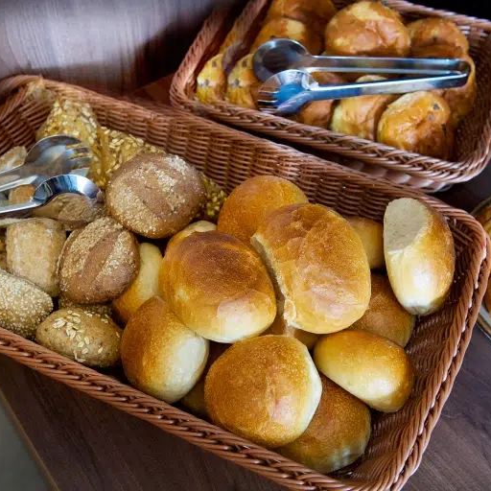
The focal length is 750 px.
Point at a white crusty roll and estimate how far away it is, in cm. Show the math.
Location: (315, 267)
Edges: (285, 206), (345, 327)
Size in the image = √((345 − 285)² + (327 − 206)²) = 135 px
Physical size ≈ 9.7 cm
Depth = focal length × physical size / size in the image = 750 × 9.7 / 135 = 53.9 cm
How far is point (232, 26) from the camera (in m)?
0.82
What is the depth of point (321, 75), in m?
0.73
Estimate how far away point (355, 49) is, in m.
0.74
